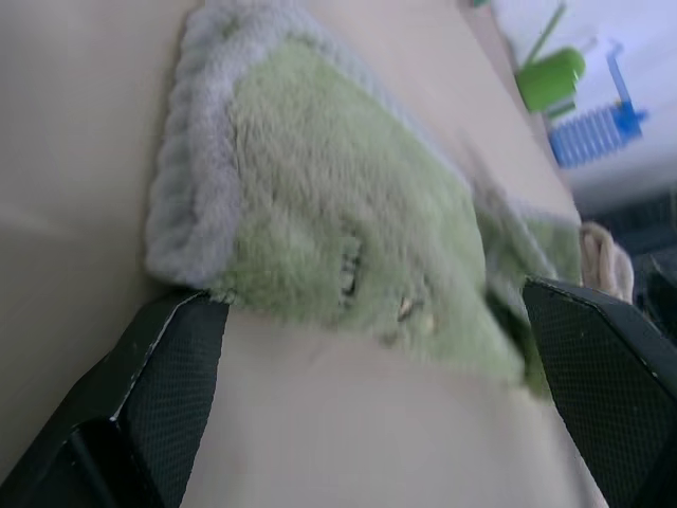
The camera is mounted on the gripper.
Taking depth into account, what's the distance between point x=246, y=445 and point x=8, y=345?
Approx. 5.1 cm.
In this photo, does point x=8, y=345 lie less than 3 cm from the point the shot was taken from? (Y/N)
N.
Is point x=552, y=347 more than 14 cm from where the picture was taken? (Y/N)
N.
what is distance of point x=110, y=55 to the camera
Approx. 9.5 cm.
So how far away from us is point x=402, y=333 in this picture?
Approx. 12.3 cm.
Less than 20 cm between the lens and point x=154, y=50? (Y/N)
Y.
I'd like the distance from the camera to point x=246, y=445.
Approx. 9.3 cm.
What's the distance from my viewpoint to point x=336, y=146?
Approx. 11.2 cm.
